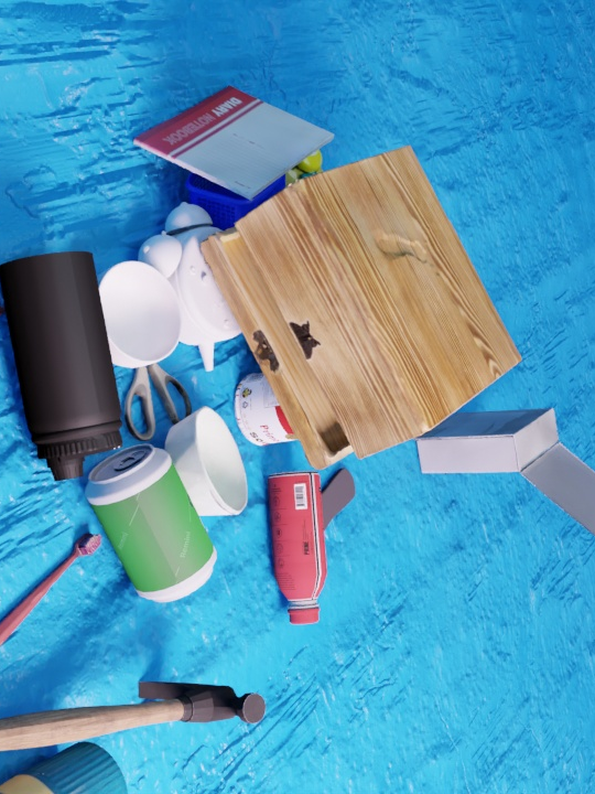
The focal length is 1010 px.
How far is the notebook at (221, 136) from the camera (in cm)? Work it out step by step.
Edge pixels: (134, 144), (332, 135)
Actual span ≈ 22.6 cm
Apparent span = √((332 - 134)² + (144 - 135)²) = 198 px
Distance from the camera = focal length · actual span / apparent span = 1010 · 22.6 / 198 = 115.3 cm
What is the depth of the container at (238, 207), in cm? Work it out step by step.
Edge pixels: (185, 186), (285, 187)
Actual span ≈ 11.5 cm
Apparent span = √((285 - 185)² + (187 - 186)²) = 100 px
Distance from the camera = focal length · actual span / apparent span = 1010 · 11.5 / 100 = 116.2 cm
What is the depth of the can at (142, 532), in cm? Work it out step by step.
Edge pixels: (116, 452), (186, 595)
Actual span ≈ 15.6 cm
Apparent span = √((186 - 116)² + (595 - 452)²) = 159 px
Distance from the camera = focal length · actual span / apparent span = 1010 · 15.6 / 159 = 99.1 cm
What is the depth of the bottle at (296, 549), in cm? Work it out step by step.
Edge pixels: (291, 473), (303, 624)
Actual span ≈ 17.9 cm
Apparent span = √((303 - 291)² + (624 - 473)²) = 151 px
Distance from the camera = focal length · actual span / apparent span = 1010 · 17.9 / 151 = 119.7 cm
